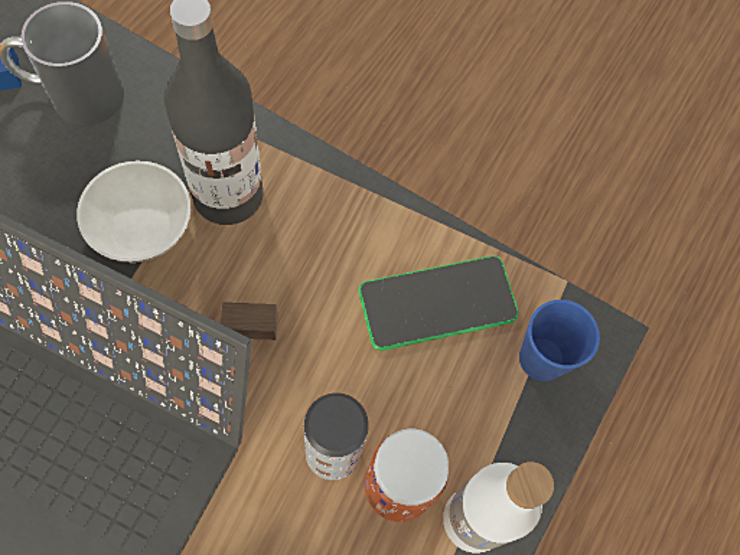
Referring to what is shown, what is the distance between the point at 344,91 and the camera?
71.17 inches

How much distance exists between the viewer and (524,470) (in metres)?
0.595

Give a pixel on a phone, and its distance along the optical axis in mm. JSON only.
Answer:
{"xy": [437, 303], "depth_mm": 876}

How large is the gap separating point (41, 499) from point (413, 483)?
0.346m

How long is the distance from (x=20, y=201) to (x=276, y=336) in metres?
0.310

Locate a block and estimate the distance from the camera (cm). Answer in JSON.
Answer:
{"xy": [251, 319], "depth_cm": 83.6}

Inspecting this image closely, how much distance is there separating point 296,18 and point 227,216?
111.0 cm

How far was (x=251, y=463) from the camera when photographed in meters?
0.814

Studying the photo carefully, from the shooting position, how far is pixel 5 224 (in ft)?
2.197

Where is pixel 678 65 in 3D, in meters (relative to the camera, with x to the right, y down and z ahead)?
(0.686, -0.471, 1.885)

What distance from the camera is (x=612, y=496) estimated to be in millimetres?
1527

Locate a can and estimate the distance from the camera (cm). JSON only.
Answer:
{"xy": [335, 436], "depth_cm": 69.4}

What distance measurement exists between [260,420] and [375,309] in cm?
16.0

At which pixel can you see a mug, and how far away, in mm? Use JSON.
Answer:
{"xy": [74, 82], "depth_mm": 864}

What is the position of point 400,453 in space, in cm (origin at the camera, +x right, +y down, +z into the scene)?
(2.5, 14.4, 70.2)

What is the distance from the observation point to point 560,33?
1.898 meters

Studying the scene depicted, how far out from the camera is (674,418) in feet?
5.205

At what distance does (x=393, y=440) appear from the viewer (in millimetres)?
706
